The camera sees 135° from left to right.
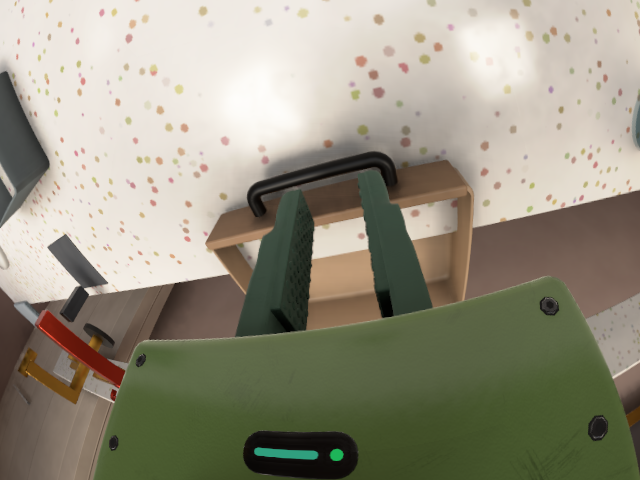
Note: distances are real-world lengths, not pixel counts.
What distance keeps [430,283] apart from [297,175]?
0.20m

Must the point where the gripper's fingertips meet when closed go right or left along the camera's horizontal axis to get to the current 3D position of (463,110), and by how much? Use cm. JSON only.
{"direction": "right", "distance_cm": 8.6}

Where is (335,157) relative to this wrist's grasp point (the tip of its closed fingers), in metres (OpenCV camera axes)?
(0.003, -0.027, 0.036)

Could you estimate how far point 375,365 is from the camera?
0.136 ft

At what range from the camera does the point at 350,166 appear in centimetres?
15.3

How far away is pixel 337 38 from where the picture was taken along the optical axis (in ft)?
0.41

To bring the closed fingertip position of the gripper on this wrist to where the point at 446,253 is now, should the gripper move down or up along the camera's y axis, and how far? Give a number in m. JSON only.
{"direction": "down", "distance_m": 0.043}

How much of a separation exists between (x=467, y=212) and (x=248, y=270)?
0.20 metres

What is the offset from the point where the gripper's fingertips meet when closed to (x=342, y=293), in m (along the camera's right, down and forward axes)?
(0.018, 0.090, 0.162)

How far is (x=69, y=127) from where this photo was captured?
6.24 inches

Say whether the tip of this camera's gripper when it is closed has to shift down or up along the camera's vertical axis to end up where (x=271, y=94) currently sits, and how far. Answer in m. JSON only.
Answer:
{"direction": "up", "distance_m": 0.063}

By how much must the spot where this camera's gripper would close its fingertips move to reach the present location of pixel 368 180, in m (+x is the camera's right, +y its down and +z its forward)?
(0.013, 0.003, -0.030)

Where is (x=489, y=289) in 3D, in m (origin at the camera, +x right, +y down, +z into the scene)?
(0.525, 0.153, 0.717)

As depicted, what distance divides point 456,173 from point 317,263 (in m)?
0.17

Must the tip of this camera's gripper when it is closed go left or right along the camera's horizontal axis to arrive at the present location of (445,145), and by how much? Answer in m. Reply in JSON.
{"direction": "right", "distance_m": 0.078}

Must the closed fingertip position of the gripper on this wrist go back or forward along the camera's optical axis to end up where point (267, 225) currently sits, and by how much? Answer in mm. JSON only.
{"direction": "forward", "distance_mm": 30}

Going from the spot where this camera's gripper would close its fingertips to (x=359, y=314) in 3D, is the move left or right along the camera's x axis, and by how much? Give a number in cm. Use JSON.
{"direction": "right", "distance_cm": 3.5}

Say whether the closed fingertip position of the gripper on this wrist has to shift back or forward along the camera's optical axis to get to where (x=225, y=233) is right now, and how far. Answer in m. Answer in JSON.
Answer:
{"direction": "forward", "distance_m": 0.041}

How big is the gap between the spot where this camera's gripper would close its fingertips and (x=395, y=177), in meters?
0.04

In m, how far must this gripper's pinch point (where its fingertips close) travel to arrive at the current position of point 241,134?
0.08
